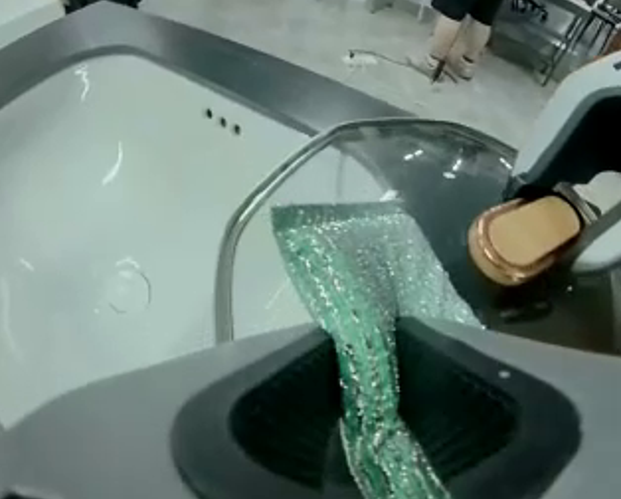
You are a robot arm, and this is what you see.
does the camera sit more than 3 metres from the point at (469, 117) No.
